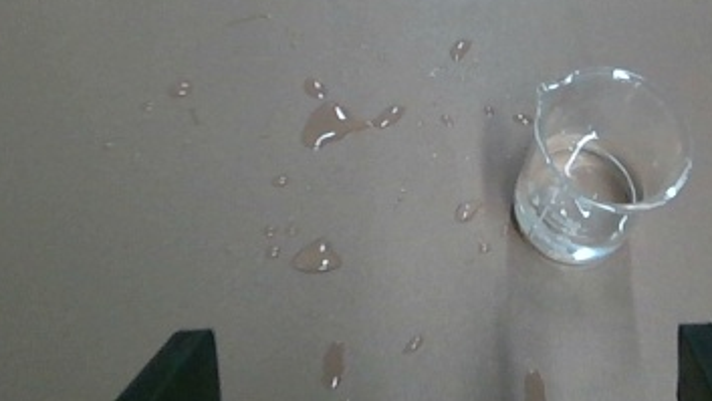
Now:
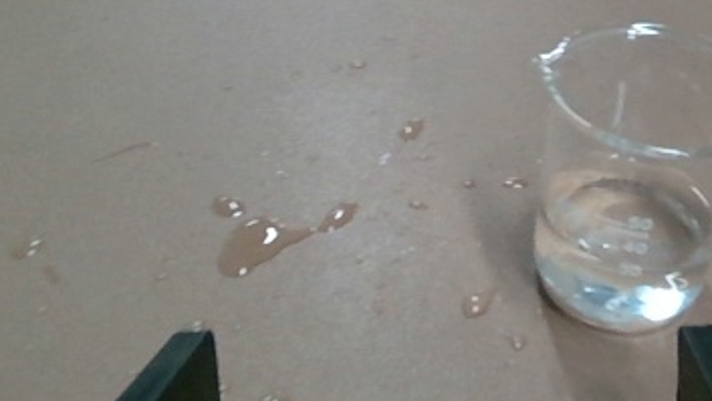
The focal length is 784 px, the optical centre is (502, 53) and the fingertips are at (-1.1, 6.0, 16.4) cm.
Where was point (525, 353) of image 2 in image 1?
[486, 256]
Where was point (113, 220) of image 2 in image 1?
[237, 80]
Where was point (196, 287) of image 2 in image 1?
[286, 150]
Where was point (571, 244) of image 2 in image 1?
[537, 198]
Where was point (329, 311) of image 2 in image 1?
[367, 190]
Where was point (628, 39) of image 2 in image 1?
[609, 83]
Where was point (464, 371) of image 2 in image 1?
[444, 258]
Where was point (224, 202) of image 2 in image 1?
[313, 83]
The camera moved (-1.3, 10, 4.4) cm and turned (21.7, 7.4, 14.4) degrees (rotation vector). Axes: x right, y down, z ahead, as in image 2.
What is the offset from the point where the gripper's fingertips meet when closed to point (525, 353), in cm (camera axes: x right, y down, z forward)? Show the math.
Same point in image 1: (486, 256)
Lens distortion: small
Without the rotation = (486, 256) rotated by (-21.7, -7.4, -14.4) degrees = (475, 638)
Shift in y = 638 - 353 = 285 px
Pixels from centre = 638 - 53 = 585 px
Depth = (focal length * move down - pixels from centre * move ahead) / shift = (784 * 10 - 585 * 4.4) / 285 = (7840 - 2574) / 285 = 5266 / 285 = 18.5 cm
Right of the camera = (x - centre x) * depth / focal length = (525 - 502) * 18.5 / 784 = 0.5 cm
Down from the camera = (y - centre y) * depth / focal length = (353 - 53) * 18.5 / 784 = 7.1 cm
From the fingertips = (right, down, depth) - fingertips = (0.5, 7.1, 18.5) - (-1.1, 6.0, 16.4) = (1.6, 1.1, 2.1) cm
If I closed now, would that point be between the fingertips? no
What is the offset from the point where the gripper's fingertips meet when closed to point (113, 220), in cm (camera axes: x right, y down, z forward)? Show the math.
Same point in image 1: (237, 80)
Lens distortion: small
Without the rotation = (237, 80) rotated by (-21.7, -7.4, -14.4) degrees = (140, 500)
Shift in y = 500 - 220 = 280 px
Pixels from centre = 500 - 53 = 447 px
Depth = (focal length * move down - pixels from centre * move ahead) / shift = (784 * 10 - 447 * 4.4) / 280 = (7840 - 1966.8) / 280 = 5873.2 / 280 = 21.0 cm
Right of the camera = (x - centre x) * depth / focal length = (113 - 502) * 21.0 / 784 = -10.4 cm
Down from the camera = (y - centre y) * depth / focal length = (220 - 53) * 21.0 / 784 = 4.5 cm
From the fingertips = (right, down, depth) - fingertips = (-10.4, 4.5, 21.0) - (-1.1, 6.0, 16.4) = (-9.3, -1.5, 4.6) cm
If I closed now, would that point be between the fingertips? no
